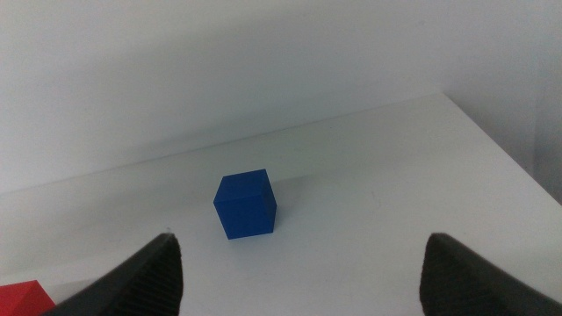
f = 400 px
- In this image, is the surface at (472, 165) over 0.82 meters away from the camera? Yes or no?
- no
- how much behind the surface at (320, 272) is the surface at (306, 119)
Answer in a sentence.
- How much farther the surface at (306, 119) is than the surface at (320, 272) from the camera: 0.290 meters.
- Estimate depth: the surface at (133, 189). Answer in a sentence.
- The surface at (133, 189) has a depth from the camera of 0.590 meters.
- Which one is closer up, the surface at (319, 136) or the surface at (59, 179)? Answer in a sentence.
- Of the surface at (319, 136) and the surface at (59, 179), nearest the camera position is the surface at (319, 136).
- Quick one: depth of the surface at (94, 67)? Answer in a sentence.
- Along the camera's viewing axis, the surface at (94, 67) is 0.609 meters out.
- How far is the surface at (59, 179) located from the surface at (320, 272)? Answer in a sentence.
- As the crow flies, the surface at (59, 179) to the surface at (320, 272) is 0.558 meters.
